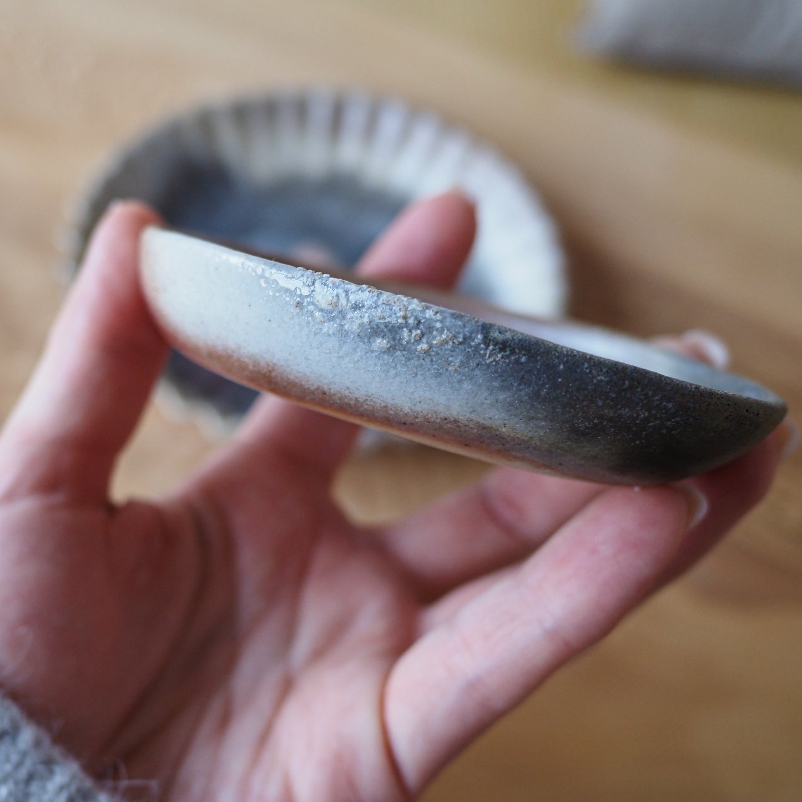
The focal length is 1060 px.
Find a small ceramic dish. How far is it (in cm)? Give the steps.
Pixel: (454, 367)
Edge pixels: (146, 290), (757, 439)
Size in pixels = √((757 − 146)² + (439 − 290)²) = 629 px
Physical size ≈ 10.3 cm
Depth = focal length × physical size / size in pixels = 1060 × 10.3 / 629 = 17.4 cm
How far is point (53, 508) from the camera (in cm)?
21.2
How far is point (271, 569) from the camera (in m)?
0.237
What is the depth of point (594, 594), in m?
0.200
